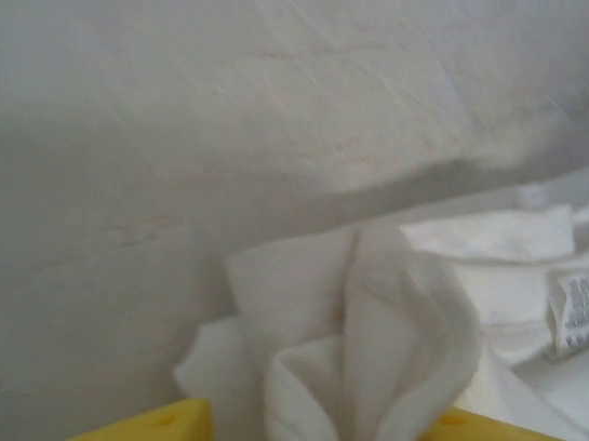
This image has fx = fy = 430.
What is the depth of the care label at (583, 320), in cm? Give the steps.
Actual size ≈ 2.4 cm
Endpoints: (582, 348), (585, 271)
Size in pixels = √((585 − 582)² + (348 − 271)²) = 77 px
Depth = focal length × actual size ÷ size in pixels = 430 × 2.4 ÷ 77 = 13.4 cm
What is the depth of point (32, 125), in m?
0.096
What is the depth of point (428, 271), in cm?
10.1
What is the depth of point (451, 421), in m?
0.079
